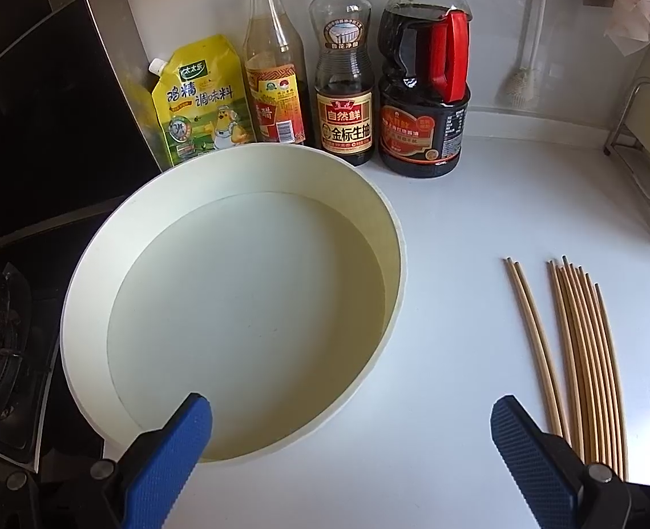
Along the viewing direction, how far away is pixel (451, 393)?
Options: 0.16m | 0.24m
0.24m

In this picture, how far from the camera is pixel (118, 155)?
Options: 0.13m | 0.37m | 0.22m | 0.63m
0.37m

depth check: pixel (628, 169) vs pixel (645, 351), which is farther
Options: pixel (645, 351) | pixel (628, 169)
pixel (628, 169)

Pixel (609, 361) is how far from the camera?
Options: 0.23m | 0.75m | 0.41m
0.23m

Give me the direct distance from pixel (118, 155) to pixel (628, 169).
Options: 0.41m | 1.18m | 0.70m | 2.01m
0.70m

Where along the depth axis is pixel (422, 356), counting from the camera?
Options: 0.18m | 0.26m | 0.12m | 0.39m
0.26m

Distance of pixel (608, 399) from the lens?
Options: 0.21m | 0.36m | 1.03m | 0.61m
0.21m

